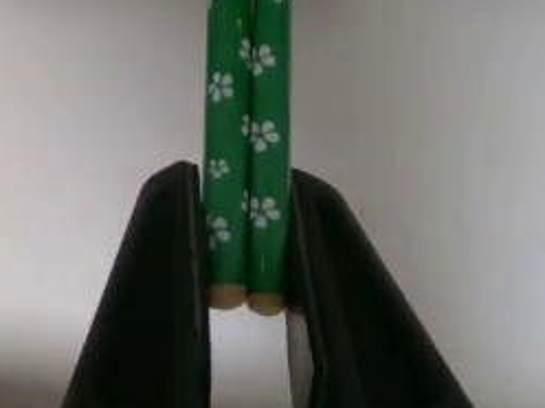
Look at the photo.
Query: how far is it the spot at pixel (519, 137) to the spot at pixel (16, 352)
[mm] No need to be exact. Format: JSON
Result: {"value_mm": 163}
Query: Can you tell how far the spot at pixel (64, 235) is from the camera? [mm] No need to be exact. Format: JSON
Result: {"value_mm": 211}
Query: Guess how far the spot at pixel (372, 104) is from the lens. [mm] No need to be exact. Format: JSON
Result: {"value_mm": 201}
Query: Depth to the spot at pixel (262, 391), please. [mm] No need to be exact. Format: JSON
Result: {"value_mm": 224}
